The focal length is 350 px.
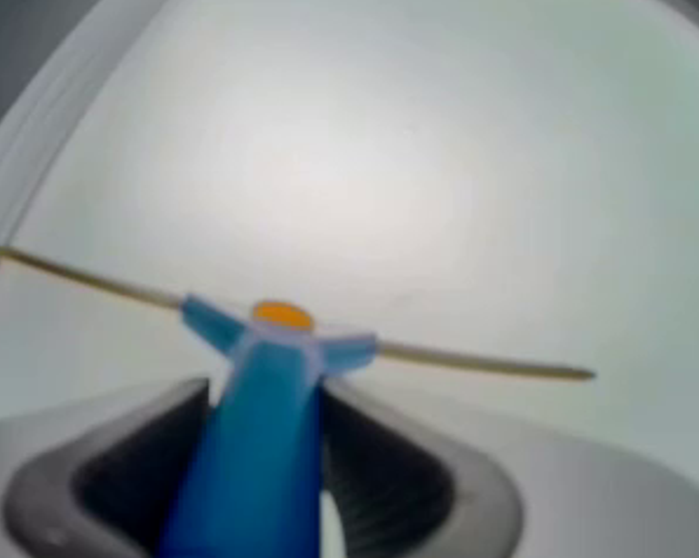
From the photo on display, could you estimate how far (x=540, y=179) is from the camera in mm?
248

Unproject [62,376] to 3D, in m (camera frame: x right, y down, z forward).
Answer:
(-0.146, 0.059, 0.148)

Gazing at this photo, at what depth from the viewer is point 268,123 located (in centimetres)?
21.0

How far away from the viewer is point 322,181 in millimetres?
209

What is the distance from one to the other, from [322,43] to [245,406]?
265 millimetres

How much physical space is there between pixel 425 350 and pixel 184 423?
13.9 centimetres

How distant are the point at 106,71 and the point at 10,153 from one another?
0.338 feet

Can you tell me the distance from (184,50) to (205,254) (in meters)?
0.170

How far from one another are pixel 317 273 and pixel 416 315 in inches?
2.33

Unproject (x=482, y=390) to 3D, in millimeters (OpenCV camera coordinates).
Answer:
(74, 62, 200)

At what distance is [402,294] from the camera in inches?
7.97

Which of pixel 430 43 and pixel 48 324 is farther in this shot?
pixel 430 43

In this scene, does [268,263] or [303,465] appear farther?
[268,263]

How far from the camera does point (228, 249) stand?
0.610 ft

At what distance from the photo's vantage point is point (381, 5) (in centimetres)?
26.8

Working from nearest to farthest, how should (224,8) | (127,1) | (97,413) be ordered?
(97,413) < (127,1) < (224,8)

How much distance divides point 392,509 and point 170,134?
0.731 ft

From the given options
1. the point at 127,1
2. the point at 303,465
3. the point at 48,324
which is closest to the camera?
the point at 303,465

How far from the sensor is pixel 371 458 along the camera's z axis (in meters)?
0.085

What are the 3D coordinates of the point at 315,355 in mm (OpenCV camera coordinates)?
(-10, 24, 113)

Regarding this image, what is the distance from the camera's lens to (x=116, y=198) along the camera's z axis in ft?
0.577

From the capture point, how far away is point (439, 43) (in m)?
0.267

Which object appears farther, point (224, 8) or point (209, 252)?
point (224, 8)
